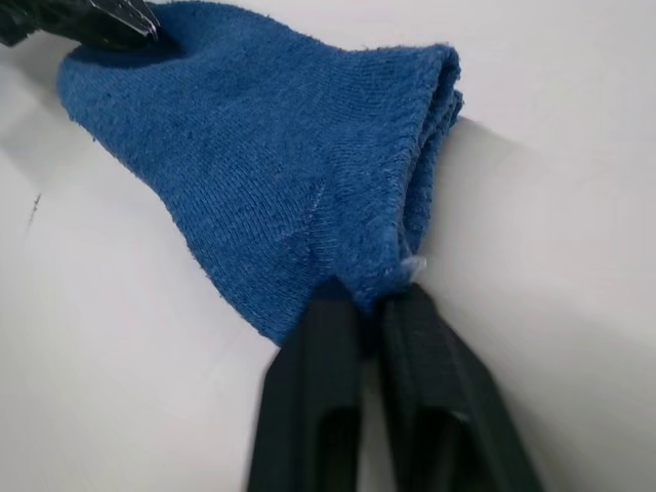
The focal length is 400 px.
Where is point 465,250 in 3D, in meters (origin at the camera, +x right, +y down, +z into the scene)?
(0.035, 0.002, 0.101)

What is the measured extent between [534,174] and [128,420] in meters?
0.129

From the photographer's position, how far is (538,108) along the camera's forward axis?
4.80 inches

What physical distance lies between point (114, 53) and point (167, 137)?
6.2 cm

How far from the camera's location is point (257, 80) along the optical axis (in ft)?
0.444

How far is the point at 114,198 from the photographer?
147 mm

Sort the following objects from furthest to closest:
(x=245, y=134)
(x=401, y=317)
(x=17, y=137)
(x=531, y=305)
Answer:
1. (x=17, y=137)
2. (x=245, y=134)
3. (x=531, y=305)
4. (x=401, y=317)

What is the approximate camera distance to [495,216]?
4.16 inches

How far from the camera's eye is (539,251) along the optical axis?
100 mm

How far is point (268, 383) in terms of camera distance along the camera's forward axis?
2.58 inches

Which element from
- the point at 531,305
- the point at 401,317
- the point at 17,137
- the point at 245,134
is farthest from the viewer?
the point at 17,137

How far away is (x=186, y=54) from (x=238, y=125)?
0.057m

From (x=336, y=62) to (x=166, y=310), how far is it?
0.091 metres

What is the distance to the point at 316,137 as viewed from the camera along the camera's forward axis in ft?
0.371

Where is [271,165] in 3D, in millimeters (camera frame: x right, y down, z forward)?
(-16, -22, 112)

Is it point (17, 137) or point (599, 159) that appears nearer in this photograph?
point (599, 159)

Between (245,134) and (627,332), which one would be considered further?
(245,134)

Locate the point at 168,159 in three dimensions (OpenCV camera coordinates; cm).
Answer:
(-5.0, -2.7, 12.6)

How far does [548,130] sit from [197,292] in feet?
0.371

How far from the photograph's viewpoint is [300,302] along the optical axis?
9.6 centimetres

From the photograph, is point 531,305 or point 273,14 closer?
point 531,305

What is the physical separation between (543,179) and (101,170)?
15.7 centimetres

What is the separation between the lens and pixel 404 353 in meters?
0.066
